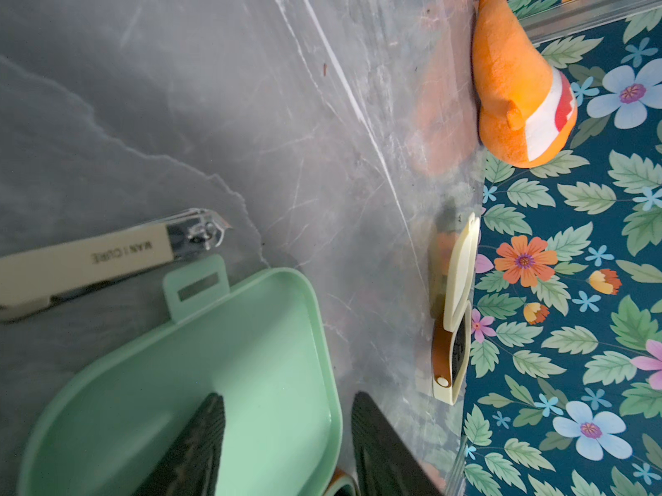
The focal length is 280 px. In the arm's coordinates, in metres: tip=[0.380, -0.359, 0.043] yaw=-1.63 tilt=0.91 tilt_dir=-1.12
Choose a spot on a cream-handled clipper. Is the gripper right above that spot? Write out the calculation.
Cream-handled clipper: at (28, 281)
Where the gripper would land: (246, 380)
Offset right in the picture ≈ -0.061 m
Offset up in the picture ≈ 0.046 m
Picture right, in the arm's axes = (cos(yaw), sin(yaw)) = (cos(-1.63), sin(-1.63)) = (-0.059, -0.998)
Picture up, in the arm's axes = (-sin(yaw), cos(yaw)) = (0.998, -0.059)
Move = offset right * picture right + offset up * picture up = -0.061 * (-0.059, -0.998) + 0.046 * (0.998, -0.059) = (0.050, 0.058) m
Goal = tip + move = (0.380, -0.359) + (0.050, 0.058) = (0.430, -0.301) m
Distance to move = sqrt(0.050^2 + 0.058^2) = 0.077 m
Lined up (within 0.02 m)? 0.077 >= 0.02, so no
